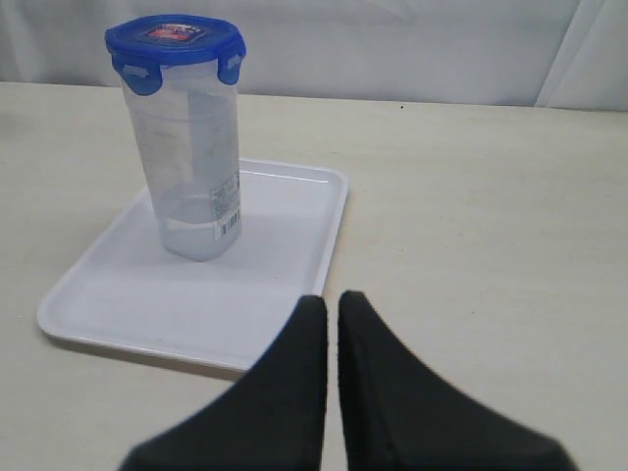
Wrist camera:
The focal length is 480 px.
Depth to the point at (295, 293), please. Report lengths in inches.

14.9 inches

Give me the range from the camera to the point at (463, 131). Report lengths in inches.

24.5 inches

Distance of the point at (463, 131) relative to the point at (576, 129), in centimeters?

15.3 centimeters

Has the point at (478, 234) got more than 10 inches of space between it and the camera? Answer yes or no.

yes

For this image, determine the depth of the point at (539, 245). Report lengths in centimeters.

43.6 centimeters

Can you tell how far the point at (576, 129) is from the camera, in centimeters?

64.0 centimeters

